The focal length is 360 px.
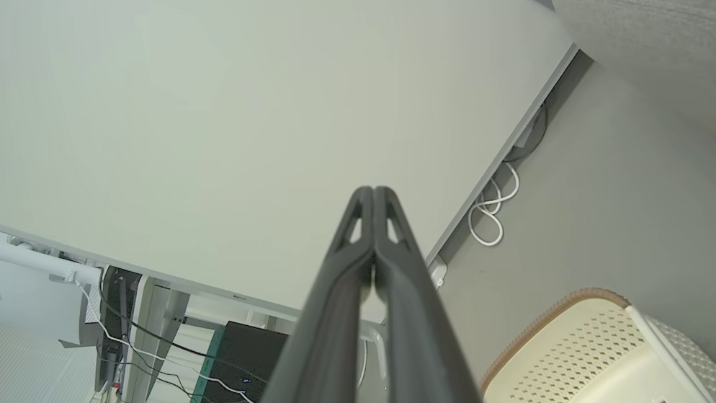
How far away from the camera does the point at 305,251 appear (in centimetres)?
93.4

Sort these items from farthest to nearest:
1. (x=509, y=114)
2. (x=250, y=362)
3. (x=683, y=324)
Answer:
(x=250, y=362), (x=509, y=114), (x=683, y=324)

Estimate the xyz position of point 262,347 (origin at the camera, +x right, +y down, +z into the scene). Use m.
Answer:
(-0.622, 0.950, 2.370)

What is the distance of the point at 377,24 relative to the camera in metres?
0.636

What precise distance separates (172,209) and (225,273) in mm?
227

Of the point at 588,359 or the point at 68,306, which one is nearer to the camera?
the point at 588,359

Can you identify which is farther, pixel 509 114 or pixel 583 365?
pixel 509 114

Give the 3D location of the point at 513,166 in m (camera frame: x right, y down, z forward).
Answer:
(0.384, -0.085, 0.851)

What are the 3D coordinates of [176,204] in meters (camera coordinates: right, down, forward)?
(-0.424, 0.006, 0.842)

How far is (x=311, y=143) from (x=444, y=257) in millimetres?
523

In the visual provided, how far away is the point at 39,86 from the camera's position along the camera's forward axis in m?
0.682

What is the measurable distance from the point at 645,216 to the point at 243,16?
750 mm

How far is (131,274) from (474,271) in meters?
1.018

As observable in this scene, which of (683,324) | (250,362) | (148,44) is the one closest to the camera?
(683,324)

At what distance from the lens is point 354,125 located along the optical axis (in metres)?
0.745

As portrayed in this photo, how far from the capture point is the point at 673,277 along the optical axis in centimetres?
45.2

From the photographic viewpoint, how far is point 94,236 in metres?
0.886

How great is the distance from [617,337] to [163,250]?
95.8 centimetres

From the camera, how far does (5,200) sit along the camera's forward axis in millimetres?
821

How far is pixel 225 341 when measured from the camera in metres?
2.272

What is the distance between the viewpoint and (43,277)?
121.4 centimetres

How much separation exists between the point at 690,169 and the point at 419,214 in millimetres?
532

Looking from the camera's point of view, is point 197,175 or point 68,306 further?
point 68,306
